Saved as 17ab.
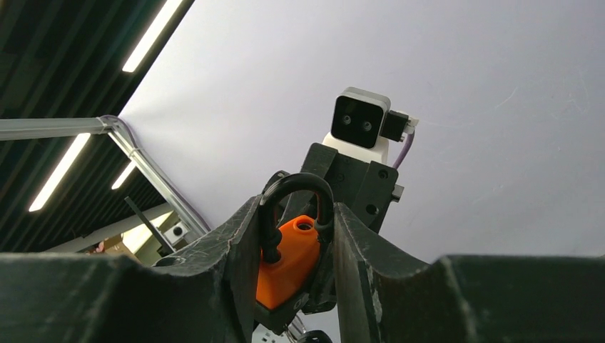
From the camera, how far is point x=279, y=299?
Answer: 0.140 m
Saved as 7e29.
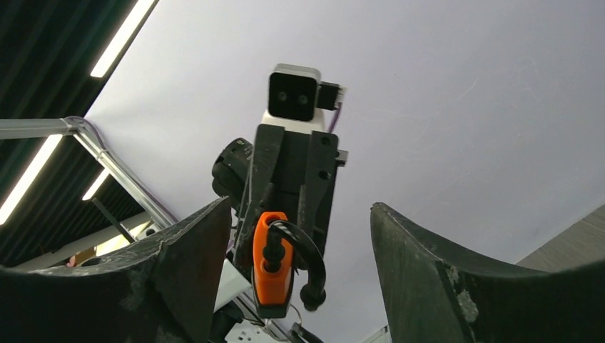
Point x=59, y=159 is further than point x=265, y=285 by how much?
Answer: 2.631 m
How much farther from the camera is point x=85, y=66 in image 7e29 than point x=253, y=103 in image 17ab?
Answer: 1.294 m
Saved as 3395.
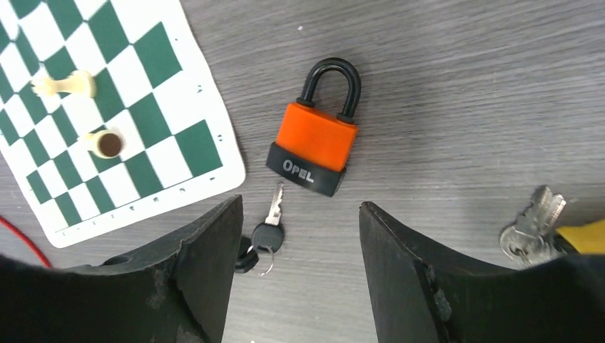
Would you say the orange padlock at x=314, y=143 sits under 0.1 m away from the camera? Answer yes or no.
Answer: no
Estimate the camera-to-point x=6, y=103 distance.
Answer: 0.332 m
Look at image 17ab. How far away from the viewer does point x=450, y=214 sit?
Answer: 0.656 m
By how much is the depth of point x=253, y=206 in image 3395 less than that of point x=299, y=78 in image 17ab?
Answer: 0.453 m
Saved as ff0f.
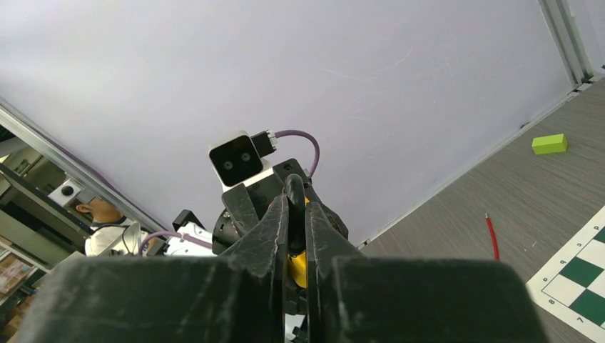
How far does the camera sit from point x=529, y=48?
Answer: 0.698 m
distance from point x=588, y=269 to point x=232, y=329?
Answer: 0.590 m
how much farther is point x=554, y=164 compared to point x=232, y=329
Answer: 0.557 m
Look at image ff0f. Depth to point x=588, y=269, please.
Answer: 0.436 m
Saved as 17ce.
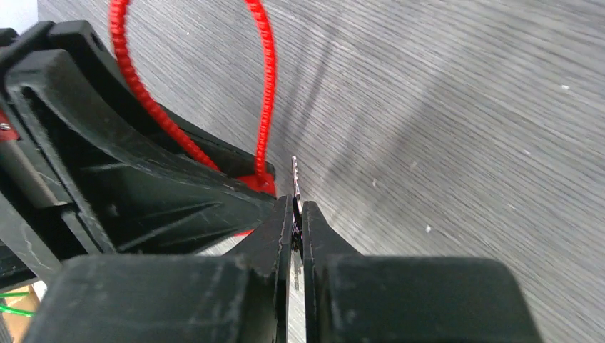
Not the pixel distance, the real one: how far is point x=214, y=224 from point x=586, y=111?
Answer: 0.162 m
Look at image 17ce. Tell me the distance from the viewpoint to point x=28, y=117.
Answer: 0.091 m
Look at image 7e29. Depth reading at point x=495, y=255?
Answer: 0.661 m
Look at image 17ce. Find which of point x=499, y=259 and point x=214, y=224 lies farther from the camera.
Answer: point x=214, y=224
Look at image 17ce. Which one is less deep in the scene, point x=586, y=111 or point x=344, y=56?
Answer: point x=586, y=111
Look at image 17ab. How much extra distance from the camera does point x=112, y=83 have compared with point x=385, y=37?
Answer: 1.577 m
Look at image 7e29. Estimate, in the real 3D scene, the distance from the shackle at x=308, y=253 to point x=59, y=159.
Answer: 3.462 m
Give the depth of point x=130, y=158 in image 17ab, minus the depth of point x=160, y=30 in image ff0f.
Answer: 0.207 m
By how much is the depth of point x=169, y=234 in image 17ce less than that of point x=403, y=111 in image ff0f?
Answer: 0.580 m
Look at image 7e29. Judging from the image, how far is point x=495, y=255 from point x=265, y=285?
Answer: 0.678 m
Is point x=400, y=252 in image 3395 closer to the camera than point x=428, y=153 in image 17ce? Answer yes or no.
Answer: yes
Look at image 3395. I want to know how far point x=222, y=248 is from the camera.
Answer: 0.115 m
